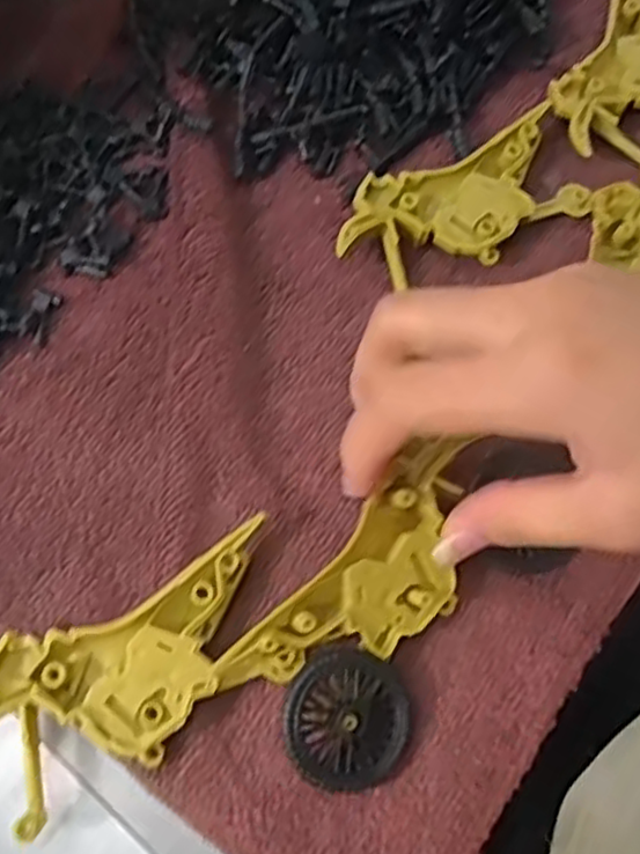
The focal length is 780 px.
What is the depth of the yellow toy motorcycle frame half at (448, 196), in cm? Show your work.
Edges: (335, 250), (591, 191)
True span ≈ 9.9 cm
Span in pixels = √((591 - 335)² + (250 - 191)²) = 263 px
Distance = focal length · true span / span in pixels = 780 · 9.9 / 263 = 29.4 cm
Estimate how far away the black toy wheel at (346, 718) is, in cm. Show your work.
Edges: (346, 641), (346, 793)
True span ≈ 4.4 cm
Span in pixels = 793 - 641 = 152 px
Distance = focal length · true span / span in pixels = 780 · 4.4 / 152 = 22.6 cm
